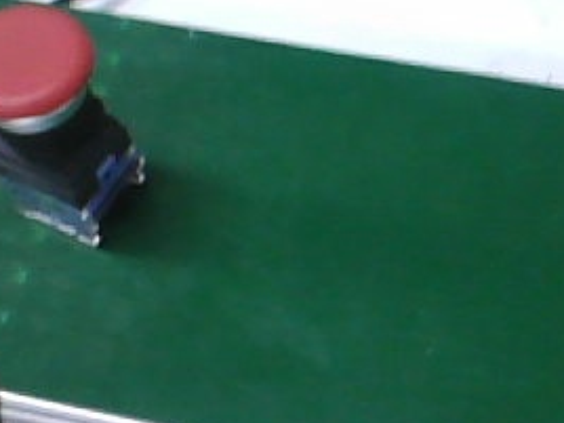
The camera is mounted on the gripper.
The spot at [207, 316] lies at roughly 0.318 m from the camera.
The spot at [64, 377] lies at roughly 0.311 m from the camera.
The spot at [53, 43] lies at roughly 0.278 m from the camera.
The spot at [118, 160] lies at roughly 0.313 m from the camera.
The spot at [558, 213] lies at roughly 0.330 m from the camera.
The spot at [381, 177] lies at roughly 0.339 m from the camera.
